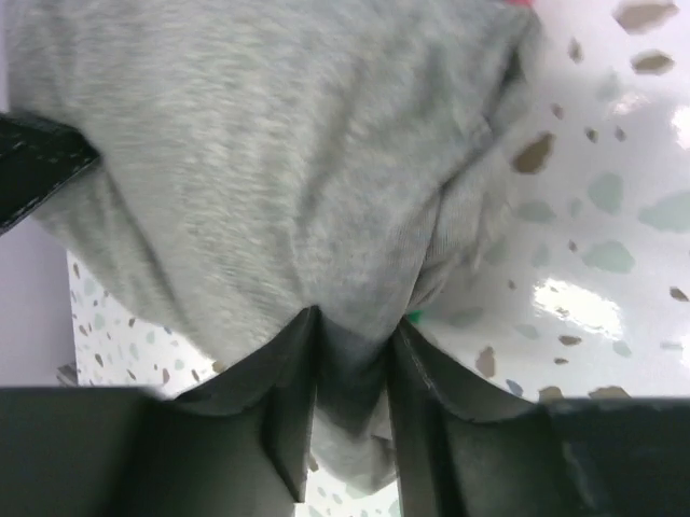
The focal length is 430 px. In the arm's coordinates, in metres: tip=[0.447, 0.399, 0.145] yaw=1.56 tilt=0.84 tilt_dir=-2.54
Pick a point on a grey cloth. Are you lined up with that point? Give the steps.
Grey cloth: pixel (298, 148)
Going straight down, the gripper lands at: (349, 316)
Offset right in the image: about -0.021 m
Offset up in the image: about 0.058 m
Image right, in the arm's axes = (cos(yaw), sin(yaw)) = (cos(1.56), sin(1.56)) = (0.011, 1.000)
Image up, in the arm's axes = (-sin(yaw), cos(yaw)) = (-1.000, 0.011)
Move = offset right * image right + offset up * image up = -0.021 * (0.011, 1.000) + 0.058 * (-1.000, 0.011) = (-0.058, -0.020) m
New position = tip + move = (0.447, 0.399) + (-0.058, -0.020) = (0.389, 0.379) m
Length of the move = sqrt((-0.058)^2 + (-0.020)^2) = 0.061 m
Lined up (within 0.02 m)? 0.061 >= 0.02, so no
